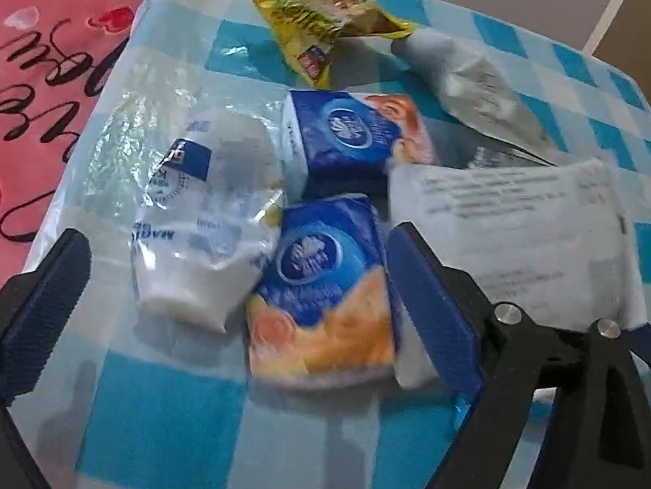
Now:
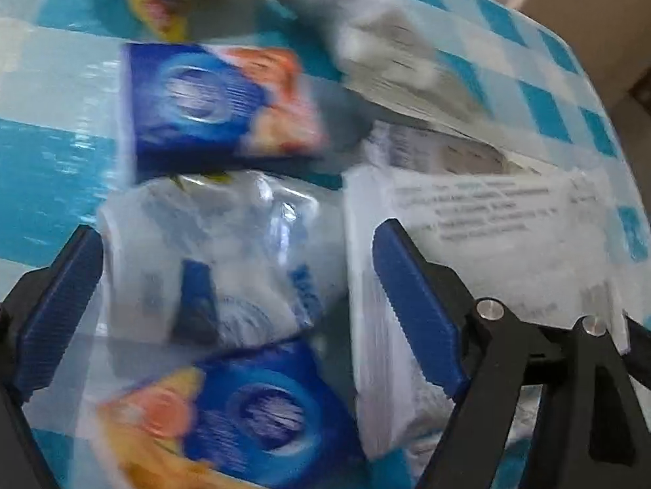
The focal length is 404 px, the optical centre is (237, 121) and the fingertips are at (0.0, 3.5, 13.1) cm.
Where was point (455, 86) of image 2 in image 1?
[529, 119]
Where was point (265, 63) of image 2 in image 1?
[392, 106]
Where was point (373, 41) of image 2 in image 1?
[466, 83]
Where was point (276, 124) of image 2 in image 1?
[406, 150]
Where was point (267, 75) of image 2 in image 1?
[396, 115]
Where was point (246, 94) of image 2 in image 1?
[385, 129]
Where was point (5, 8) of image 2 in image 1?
[176, 54]
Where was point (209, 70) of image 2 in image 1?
[356, 111]
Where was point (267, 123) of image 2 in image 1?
[400, 149]
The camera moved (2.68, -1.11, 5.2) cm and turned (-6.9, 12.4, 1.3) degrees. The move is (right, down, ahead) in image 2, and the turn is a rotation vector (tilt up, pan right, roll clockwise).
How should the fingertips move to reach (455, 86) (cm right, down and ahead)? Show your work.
In image 1: (529, 119)
Lens distortion: too large to triangulate
Depth by eye ≈ 14.4 cm
Right of the camera ≈ 8.7 cm
Down from the camera ≈ -1.4 cm
Offset = (right, down, depth) - fingertips = (8.7, -1.4, 14.4) - (0.0, 3.5, 13.1) = (8.7, -4.9, 1.3) cm
Would the fingertips close on that exact spot? no
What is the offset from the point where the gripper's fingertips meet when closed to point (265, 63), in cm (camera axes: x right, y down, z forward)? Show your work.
In image 1: (392, 106)
Lens distortion: too large to triangulate
Depth by eye ≈ 15.9 cm
Right of the camera = (x - centre x) * depth / focal length = (265 - 237) * 15.9 / 404 = 1.1 cm
Down from the camera = (y - centre y) * depth / focal length = (63 - 121) * 15.9 / 404 = -2.3 cm
Offset = (right, down, depth) - fingertips = (1.1, -2.3, 15.9) - (0.0, 3.5, 13.1) = (1.1, -5.8, 2.8) cm
Would the fingertips close on that exact spot? no
